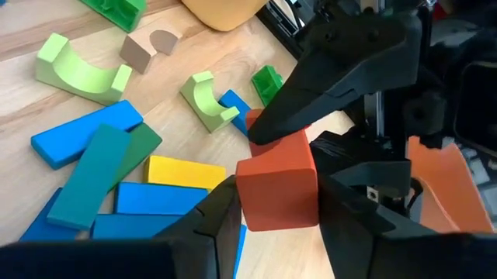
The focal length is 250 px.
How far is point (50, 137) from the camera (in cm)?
17.3
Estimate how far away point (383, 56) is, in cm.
10.6
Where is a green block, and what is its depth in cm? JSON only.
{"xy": [73, 212], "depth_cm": 15.1}
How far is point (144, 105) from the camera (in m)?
0.247
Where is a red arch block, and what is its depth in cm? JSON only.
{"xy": [276, 179], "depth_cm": 9.2}
